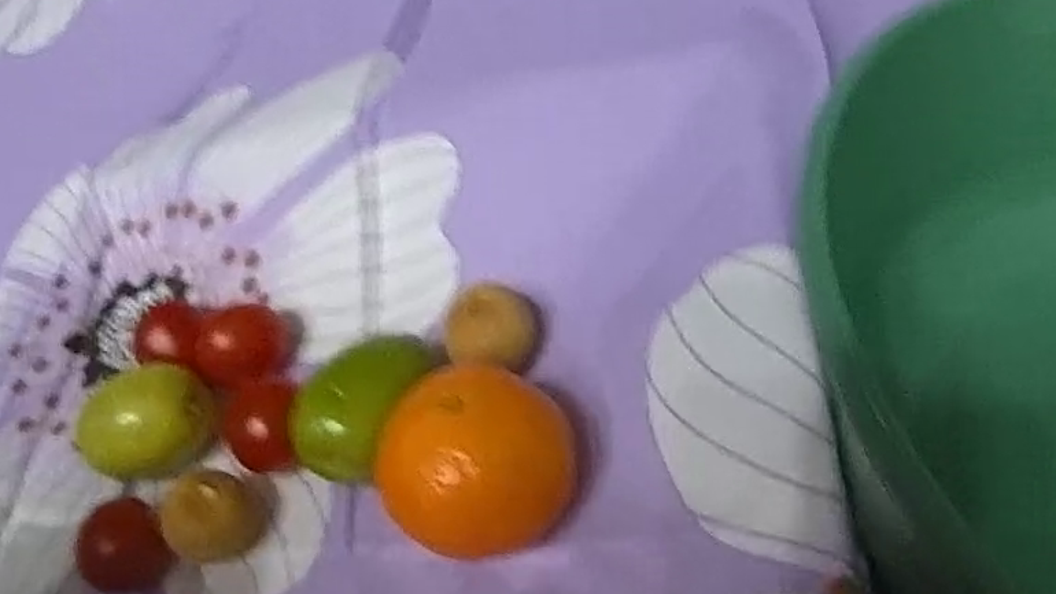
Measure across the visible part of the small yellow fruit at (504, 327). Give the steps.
Real size ≈ 2.5 cm
Endpoints: (445, 318), (539, 333)
Size in the image = sqrt((539 - 445)^2 + (333 - 318)^2) = 95 px
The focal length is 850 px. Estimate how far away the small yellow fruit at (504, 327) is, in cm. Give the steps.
Depth = focal length * real size / size in the image = 850 * 2.5 / 95 = 22.4 cm
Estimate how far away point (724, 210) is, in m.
0.213
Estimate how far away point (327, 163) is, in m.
0.275
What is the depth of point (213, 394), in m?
0.250
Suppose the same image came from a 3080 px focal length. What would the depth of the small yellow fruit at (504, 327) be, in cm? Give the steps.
Depth = focal length * real size / size in the image = 3080 * 2.5 / 95 = 81.1 cm
